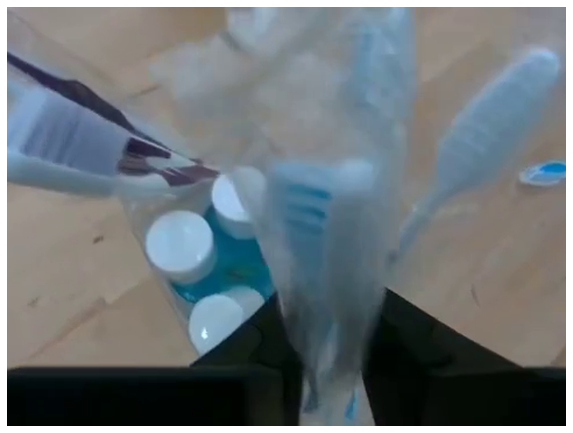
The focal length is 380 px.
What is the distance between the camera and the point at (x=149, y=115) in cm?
26.0 cm

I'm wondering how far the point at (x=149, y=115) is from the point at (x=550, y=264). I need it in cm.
28.4 cm

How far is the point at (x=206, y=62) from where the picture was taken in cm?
27.9 cm

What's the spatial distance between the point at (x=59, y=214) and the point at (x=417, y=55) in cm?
28.3 cm

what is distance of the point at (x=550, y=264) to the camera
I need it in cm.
23.9 cm

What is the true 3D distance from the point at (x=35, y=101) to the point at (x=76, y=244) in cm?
18.8 cm

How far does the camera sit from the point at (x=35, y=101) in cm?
5.9 cm

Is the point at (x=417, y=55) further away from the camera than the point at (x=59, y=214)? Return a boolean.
True

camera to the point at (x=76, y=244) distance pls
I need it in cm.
22.3 cm

